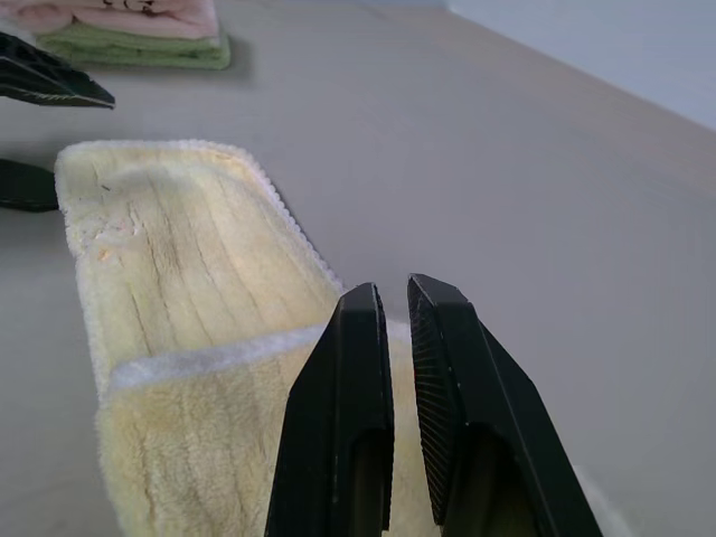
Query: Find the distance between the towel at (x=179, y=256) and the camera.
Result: 214 mm
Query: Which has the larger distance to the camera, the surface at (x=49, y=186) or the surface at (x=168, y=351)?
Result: the surface at (x=49, y=186)
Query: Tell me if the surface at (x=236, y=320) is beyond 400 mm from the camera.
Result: no
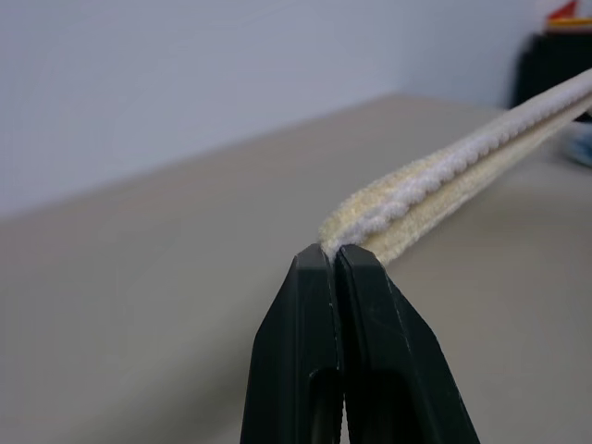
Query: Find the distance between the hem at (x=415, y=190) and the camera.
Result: 112 mm
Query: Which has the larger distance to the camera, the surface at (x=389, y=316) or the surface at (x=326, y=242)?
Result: the surface at (x=326, y=242)
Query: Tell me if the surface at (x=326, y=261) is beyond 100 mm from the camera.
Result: no
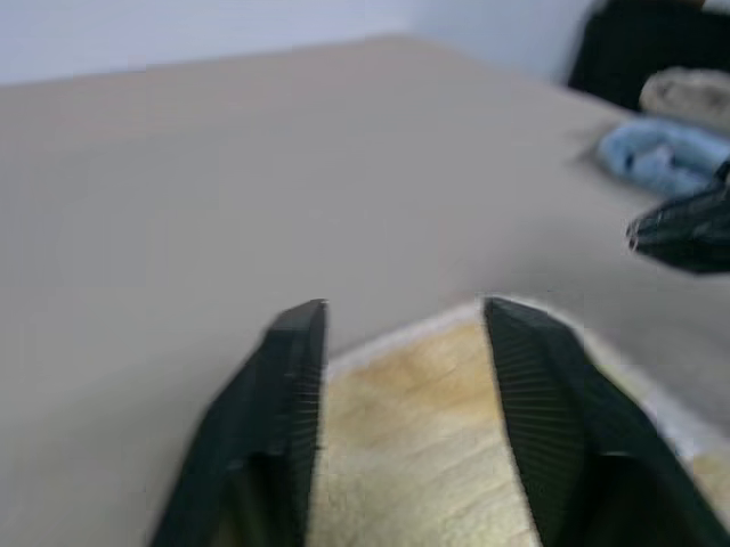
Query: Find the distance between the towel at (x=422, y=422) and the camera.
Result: 197 mm
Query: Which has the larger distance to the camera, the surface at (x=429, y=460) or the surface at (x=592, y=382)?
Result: the surface at (x=429, y=460)
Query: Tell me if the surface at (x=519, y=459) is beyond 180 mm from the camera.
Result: no
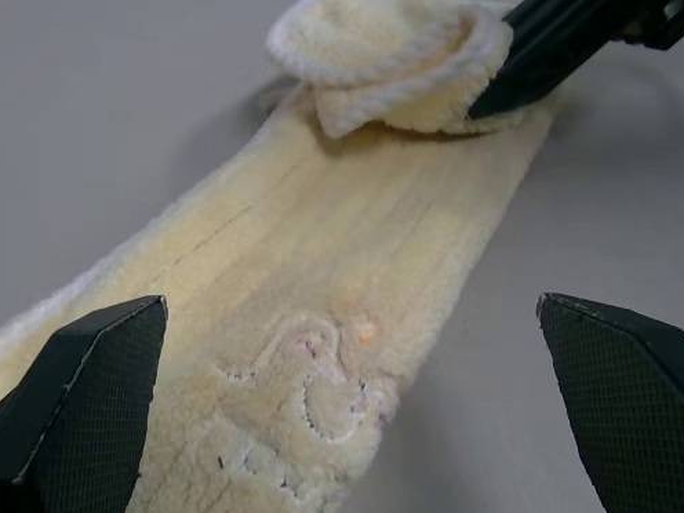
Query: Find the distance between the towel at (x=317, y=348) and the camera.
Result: 139 mm
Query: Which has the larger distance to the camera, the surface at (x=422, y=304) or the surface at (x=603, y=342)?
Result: the surface at (x=422, y=304)
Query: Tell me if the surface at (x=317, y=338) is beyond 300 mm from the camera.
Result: no
